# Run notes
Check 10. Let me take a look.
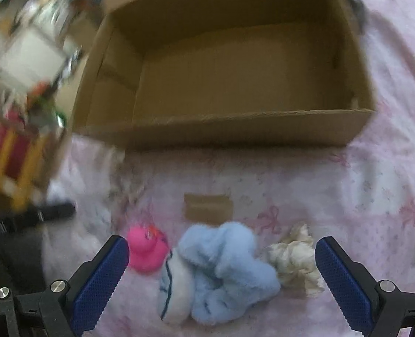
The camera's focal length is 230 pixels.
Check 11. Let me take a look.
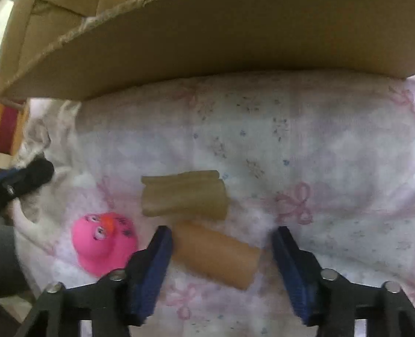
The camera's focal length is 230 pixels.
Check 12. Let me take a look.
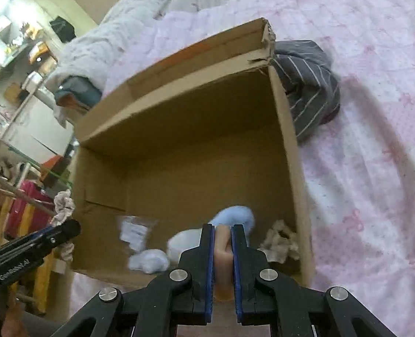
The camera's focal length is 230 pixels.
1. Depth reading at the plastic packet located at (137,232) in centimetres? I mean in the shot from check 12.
31.1 centimetres
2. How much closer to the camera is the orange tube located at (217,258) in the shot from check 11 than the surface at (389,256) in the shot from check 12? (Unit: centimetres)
4.8 centimetres
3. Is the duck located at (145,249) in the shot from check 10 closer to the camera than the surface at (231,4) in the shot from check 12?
yes
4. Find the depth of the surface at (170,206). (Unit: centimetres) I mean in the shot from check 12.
30.5 centimetres
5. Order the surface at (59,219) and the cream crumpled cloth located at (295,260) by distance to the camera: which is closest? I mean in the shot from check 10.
the cream crumpled cloth located at (295,260)
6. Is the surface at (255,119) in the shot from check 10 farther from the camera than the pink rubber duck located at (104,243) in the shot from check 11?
yes
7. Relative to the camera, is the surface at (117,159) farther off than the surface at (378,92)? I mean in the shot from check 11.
yes
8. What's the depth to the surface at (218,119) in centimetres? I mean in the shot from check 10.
15.3 centimetres
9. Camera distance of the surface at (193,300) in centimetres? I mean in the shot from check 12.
6.8 centimetres
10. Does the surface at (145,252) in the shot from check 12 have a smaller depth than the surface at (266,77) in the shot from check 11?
no
